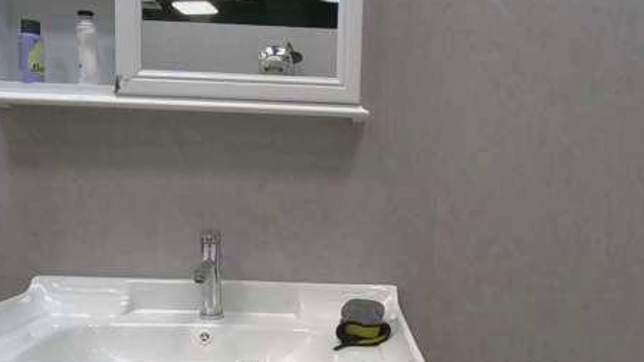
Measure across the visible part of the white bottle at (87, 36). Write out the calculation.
Real span ≈ 14.2 cm
Edges: (86, 10), (89, 83)
Span in the image = √((89 - 86)² + (83 - 10)²) = 73 px
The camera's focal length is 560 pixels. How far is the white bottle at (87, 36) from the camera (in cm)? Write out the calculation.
Depth = focal length × real span / span in the image = 560 × 14.2 / 73 = 108.9 cm
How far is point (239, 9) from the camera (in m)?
1.10
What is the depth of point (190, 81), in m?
1.06
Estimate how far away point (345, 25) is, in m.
1.08
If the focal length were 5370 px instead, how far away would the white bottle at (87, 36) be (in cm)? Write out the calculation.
Depth = focal length × real span / span in the image = 5370 × 14.2 / 73 = 1044.6 cm
